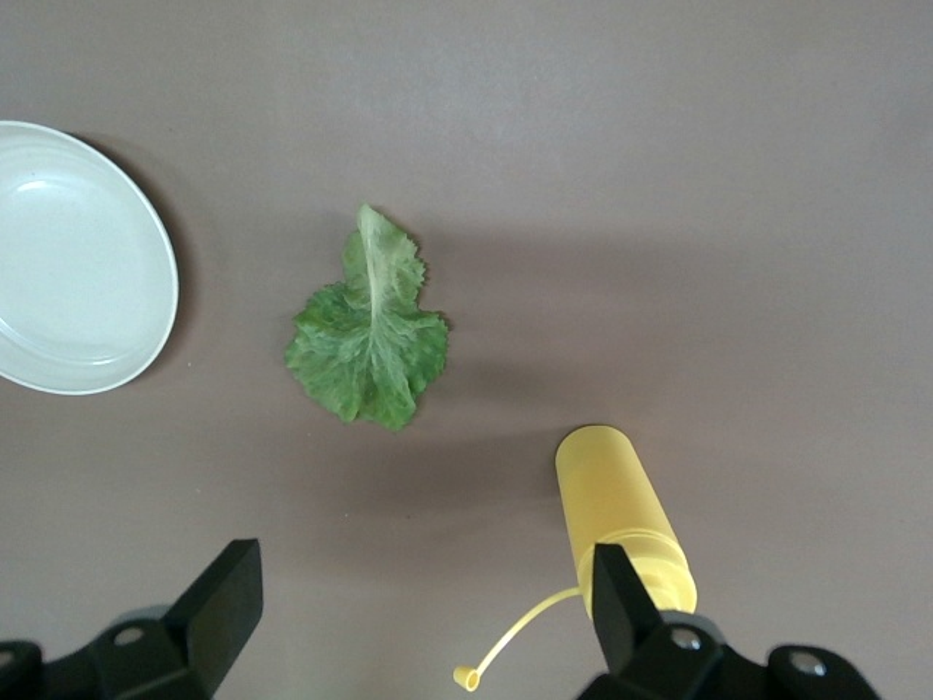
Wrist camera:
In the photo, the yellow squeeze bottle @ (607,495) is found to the right of the gripper.
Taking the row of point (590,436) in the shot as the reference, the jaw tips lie below it.
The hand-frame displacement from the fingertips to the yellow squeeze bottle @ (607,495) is 10.0 centimeters to the right, 5.4 centimeters down and 19.0 centimeters forward.
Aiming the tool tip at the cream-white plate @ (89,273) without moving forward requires 27.8 centimeters to the left and 8.9 centimeters up.
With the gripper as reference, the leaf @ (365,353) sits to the left.
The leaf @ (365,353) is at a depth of 42.9 centimeters.
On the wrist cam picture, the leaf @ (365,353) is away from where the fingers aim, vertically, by 2.8 centimeters up.
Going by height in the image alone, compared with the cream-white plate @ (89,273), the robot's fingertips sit lower.
